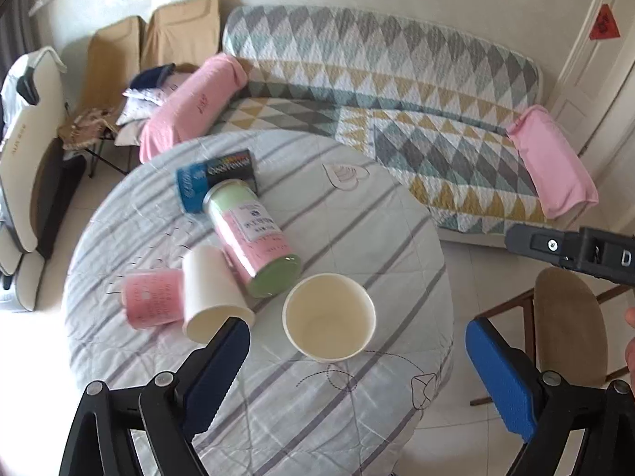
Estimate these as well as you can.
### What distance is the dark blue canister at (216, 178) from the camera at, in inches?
12.9

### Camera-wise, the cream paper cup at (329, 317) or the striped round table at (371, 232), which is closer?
cream paper cup

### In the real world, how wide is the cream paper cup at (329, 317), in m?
0.075

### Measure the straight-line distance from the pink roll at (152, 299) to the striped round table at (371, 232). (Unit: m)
0.279

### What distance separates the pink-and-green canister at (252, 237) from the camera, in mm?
273

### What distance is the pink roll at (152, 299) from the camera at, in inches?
9.0

